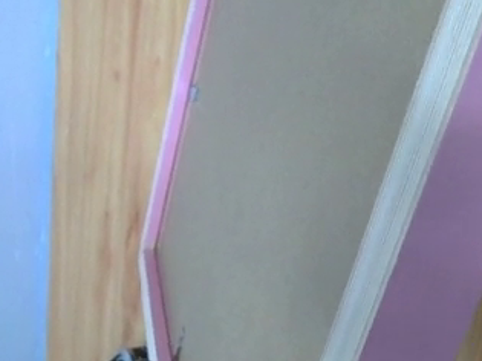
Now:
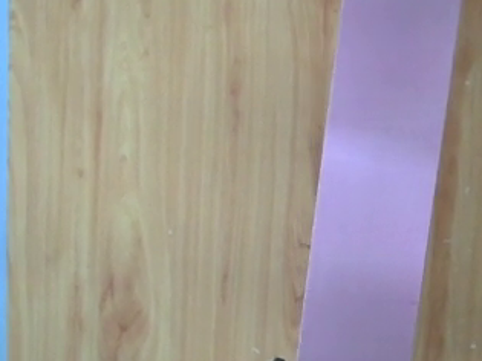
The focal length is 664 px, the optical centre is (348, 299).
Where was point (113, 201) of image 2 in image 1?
[145, 115]
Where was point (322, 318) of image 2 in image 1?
moved
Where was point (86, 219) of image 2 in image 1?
[119, 134]
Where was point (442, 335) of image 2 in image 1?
out of view
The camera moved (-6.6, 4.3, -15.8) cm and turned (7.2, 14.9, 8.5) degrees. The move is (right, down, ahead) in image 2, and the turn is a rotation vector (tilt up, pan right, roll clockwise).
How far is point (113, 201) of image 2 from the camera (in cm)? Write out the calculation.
In image 1: (145, 115)
Lens distortion: small
With the camera's turn undone = (145, 115) rotated by (-7.2, -14.9, -8.5) degrees = (-79, 233)
Parallax in x = -79 − 113 = -192 px
Pixels from centre = -79 − 348 = -427 px
Depth = (focal length × move right − pixels from centre × move ahead) / parallax = (664 × (-6.6) − (-427) × (-15.8)) / (-192) = (-4382.4 − 6746.6) / (-192) = -11129 / (-192) = 58.0 cm
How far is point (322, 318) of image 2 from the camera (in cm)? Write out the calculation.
In image 1: it moved, so can't triangulate
Depth ≈ 12.3 cm
